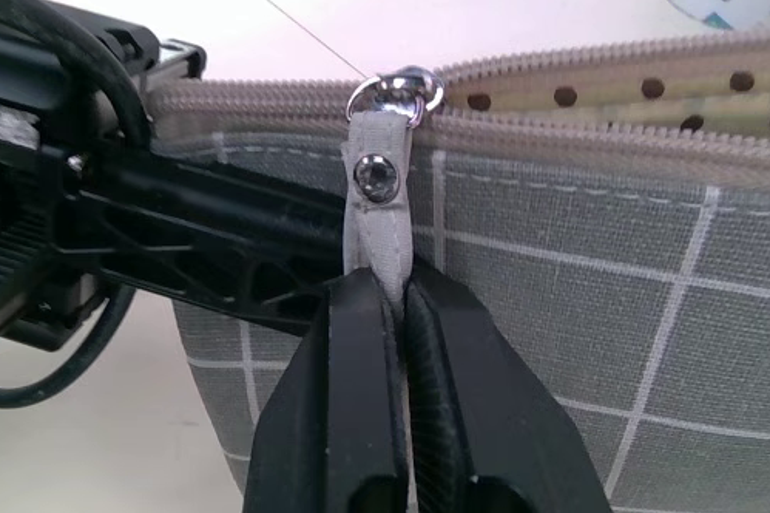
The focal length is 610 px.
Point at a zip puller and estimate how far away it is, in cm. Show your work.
Position in the image: (391, 105)
Endpoints: (364, 265), (401, 69)
Span in the image = √((401 - 364)² + (265 - 69)²) = 199 px
True span ≈ 3.0 cm
Distance = focal length × true span / span in the image = 610 × 3.0 / 199 = 9.2 cm
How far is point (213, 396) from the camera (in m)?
0.137
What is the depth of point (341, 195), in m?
0.102
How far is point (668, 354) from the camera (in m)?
0.104
